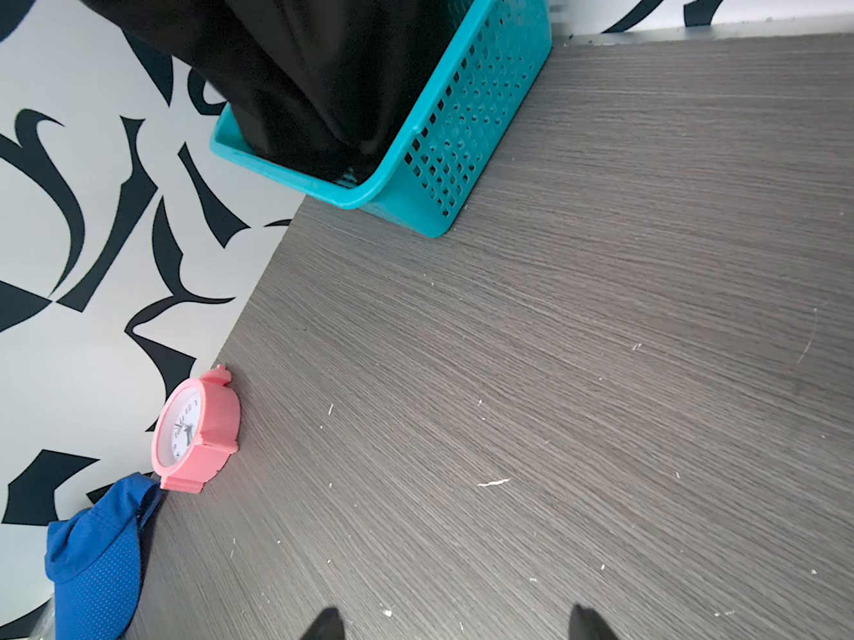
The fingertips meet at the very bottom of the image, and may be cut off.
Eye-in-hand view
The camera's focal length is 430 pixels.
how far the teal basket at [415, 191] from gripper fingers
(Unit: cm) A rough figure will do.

Around 30 centimeters

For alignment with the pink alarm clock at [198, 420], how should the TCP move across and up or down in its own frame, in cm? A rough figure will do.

Left 27 centimeters / down 15 centimeters

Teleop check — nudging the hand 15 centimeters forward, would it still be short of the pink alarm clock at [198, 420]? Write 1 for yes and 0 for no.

1

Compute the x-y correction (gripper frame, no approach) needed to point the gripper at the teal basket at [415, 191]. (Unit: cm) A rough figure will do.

Left 3 centimeters / up 6 centimeters

